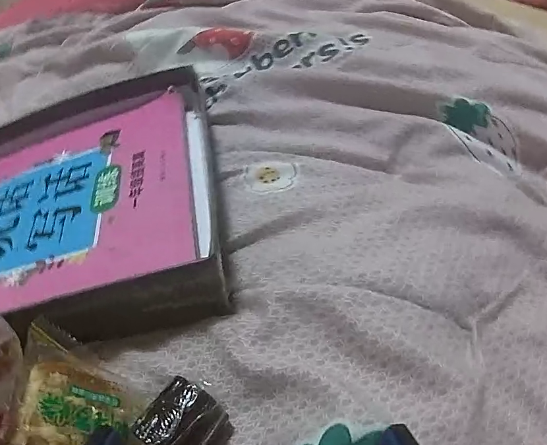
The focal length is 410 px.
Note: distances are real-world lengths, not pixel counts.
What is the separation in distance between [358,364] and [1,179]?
315 millimetres

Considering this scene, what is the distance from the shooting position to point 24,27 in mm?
526

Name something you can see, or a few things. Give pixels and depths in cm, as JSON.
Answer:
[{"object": "dark wrapped cake", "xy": [186, 422], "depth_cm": 12.3}]

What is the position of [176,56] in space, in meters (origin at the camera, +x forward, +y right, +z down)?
(0.379, -0.093, -0.173)

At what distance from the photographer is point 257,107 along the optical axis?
11.49 inches

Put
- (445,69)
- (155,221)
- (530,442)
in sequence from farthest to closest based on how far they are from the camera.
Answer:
1. (445,69)
2. (155,221)
3. (530,442)

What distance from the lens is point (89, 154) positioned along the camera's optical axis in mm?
289

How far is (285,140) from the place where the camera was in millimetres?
262

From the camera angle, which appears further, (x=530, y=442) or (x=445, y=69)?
(x=445, y=69)

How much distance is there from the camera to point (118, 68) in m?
0.397

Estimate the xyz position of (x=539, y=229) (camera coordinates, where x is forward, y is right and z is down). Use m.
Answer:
(0.177, 0.136, -0.005)

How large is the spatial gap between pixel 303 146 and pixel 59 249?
0.161m

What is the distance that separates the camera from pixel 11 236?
9.08 inches

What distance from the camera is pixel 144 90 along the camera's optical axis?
1.062ft

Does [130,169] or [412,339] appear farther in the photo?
[130,169]

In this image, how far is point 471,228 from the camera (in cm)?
18.1

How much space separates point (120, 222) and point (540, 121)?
289 millimetres

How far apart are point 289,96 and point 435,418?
9.55 inches
